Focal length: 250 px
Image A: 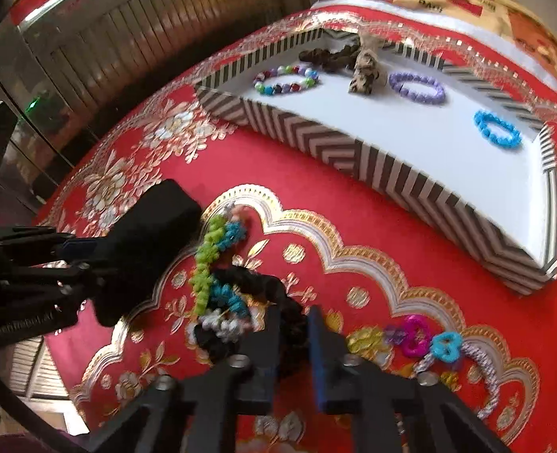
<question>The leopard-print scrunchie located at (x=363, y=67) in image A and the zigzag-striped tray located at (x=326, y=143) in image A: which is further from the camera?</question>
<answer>Measured from the camera, the farther of the leopard-print scrunchie located at (x=363, y=67) in image A and the zigzag-striped tray located at (x=326, y=143) in image A is the leopard-print scrunchie.</answer>
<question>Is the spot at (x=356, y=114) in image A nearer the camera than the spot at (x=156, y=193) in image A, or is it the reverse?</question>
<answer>Of the spot at (x=356, y=114) in image A and the spot at (x=156, y=193) in image A, nearest the camera position is the spot at (x=156, y=193) in image A.</answer>
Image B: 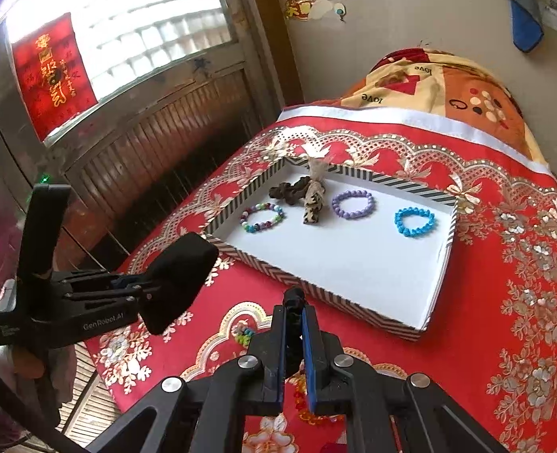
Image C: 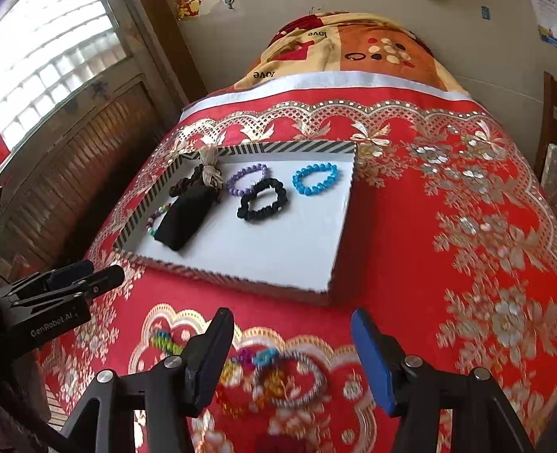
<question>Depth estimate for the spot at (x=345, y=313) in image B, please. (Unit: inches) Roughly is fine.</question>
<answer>Relative to the camera, the spot at (x=345, y=313) in image B sits at a depth of 10 inches.</answer>
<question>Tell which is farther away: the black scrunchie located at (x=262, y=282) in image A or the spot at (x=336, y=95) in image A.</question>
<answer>Checking the black scrunchie located at (x=262, y=282) in image A against the spot at (x=336, y=95) in image A, the farther from the camera turns out to be the spot at (x=336, y=95) in image A.</answer>
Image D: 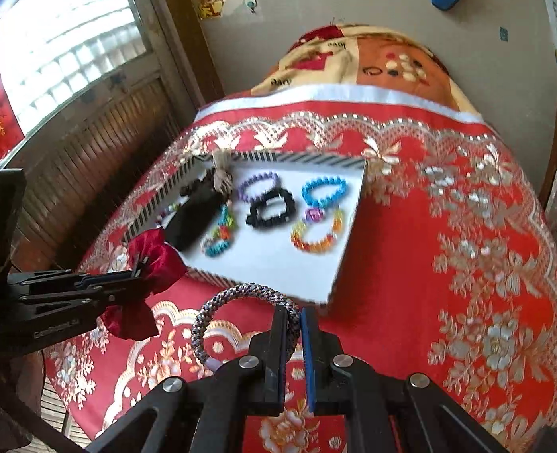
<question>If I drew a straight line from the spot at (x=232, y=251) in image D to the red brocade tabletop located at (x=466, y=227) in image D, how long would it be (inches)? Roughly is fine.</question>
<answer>As the crow flies, the spot at (x=232, y=251) in image D to the red brocade tabletop located at (x=466, y=227) in image D is 12 inches.</answer>
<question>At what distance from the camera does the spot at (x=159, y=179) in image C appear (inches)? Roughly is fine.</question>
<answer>The spot at (x=159, y=179) in image C sits 16 inches from the camera.</answer>
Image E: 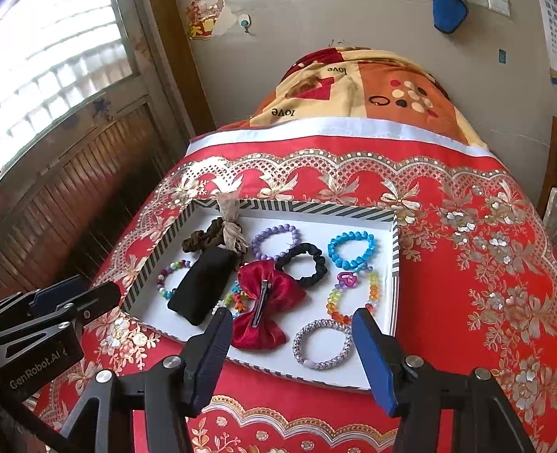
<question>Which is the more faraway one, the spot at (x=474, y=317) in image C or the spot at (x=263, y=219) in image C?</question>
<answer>Between the spot at (x=474, y=317) in image C and the spot at (x=263, y=219) in image C, the more distant from the lens is the spot at (x=263, y=219) in image C.</answer>
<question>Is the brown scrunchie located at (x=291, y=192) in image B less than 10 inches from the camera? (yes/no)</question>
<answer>No</answer>
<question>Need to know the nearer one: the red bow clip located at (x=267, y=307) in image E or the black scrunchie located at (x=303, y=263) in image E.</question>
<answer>Out of the red bow clip located at (x=267, y=307) in image E and the black scrunchie located at (x=303, y=263) in image E, closest to the camera is the red bow clip.</answer>
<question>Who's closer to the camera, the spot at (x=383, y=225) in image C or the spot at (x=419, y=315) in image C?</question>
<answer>The nearer to the camera, of the spot at (x=383, y=225) in image C and the spot at (x=419, y=315) in image C, is the spot at (x=419, y=315) in image C.</answer>
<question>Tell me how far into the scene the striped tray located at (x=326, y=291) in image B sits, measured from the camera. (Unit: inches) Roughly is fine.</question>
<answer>Looking through the camera, the striped tray located at (x=326, y=291) in image B is about 10 inches away.</answer>
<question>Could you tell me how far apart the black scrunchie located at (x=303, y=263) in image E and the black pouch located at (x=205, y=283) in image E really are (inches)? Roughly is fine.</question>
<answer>A straight line from the black scrunchie located at (x=303, y=263) in image E to the black pouch located at (x=205, y=283) in image E would be 5 inches long.</answer>
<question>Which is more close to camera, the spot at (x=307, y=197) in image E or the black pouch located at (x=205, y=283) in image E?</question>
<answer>Comparing the spot at (x=307, y=197) in image E with the black pouch located at (x=205, y=283) in image E, the nearer to the camera is the black pouch located at (x=205, y=283) in image E.</answer>
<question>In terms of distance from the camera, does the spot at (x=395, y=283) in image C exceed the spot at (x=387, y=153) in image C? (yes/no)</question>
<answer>No</answer>
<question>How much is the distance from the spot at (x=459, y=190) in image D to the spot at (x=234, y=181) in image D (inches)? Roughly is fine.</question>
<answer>A string stretched from the spot at (x=459, y=190) in image D to the spot at (x=234, y=181) in image D would measure 15 inches.</answer>
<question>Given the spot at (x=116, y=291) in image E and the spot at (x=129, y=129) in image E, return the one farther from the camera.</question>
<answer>From the camera's viewpoint, the farther of the spot at (x=116, y=291) in image E and the spot at (x=129, y=129) in image E is the spot at (x=129, y=129) in image E.</answer>
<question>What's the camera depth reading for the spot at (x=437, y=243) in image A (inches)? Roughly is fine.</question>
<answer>The picture puts the spot at (x=437, y=243) in image A at a depth of 5 inches.</answer>
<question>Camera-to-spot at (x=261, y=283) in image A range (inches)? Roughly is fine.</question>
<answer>The estimated depth of the spot at (x=261, y=283) in image A from the camera is 5 inches.</answer>
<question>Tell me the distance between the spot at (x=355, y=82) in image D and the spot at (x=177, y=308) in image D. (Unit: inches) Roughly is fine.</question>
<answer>The Euclidean distance from the spot at (x=355, y=82) in image D to the spot at (x=177, y=308) in image D measures 21 inches.</answer>
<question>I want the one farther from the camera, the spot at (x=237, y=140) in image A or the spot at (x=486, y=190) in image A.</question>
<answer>Of the pair the spot at (x=237, y=140) in image A and the spot at (x=486, y=190) in image A, the one farther out is the spot at (x=237, y=140) in image A.</answer>
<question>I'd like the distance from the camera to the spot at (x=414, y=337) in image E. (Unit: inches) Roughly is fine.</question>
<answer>The camera's distance to the spot at (x=414, y=337) in image E comes out to 8 inches.</answer>
